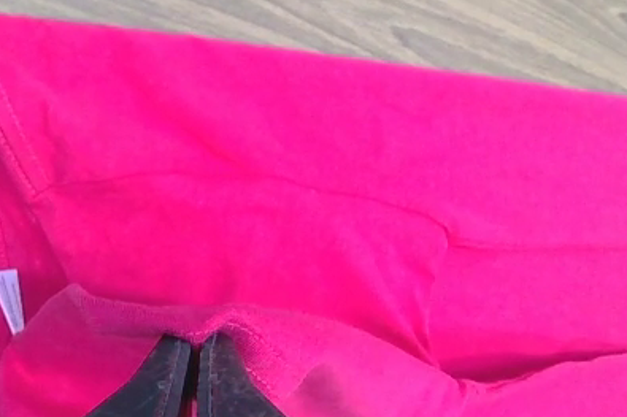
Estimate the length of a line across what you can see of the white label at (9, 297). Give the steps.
Actual size: about 2.5 cm
Edges: (1, 270), (21, 331)
Size in pixels = sqrt((21 - 1)^2 + (331 - 270)^2) = 64 px
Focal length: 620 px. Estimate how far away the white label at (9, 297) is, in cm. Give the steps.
Distance from the camera = focal length * actual size / size in pixels = 620 * 2.5 / 64 = 24.2 cm
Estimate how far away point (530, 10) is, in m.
0.363
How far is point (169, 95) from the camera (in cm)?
27.8
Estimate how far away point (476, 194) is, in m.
0.340
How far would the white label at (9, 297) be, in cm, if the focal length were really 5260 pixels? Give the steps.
Distance from the camera = focal length * actual size / size in pixels = 5260 * 2.5 / 64 = 205.5 cm
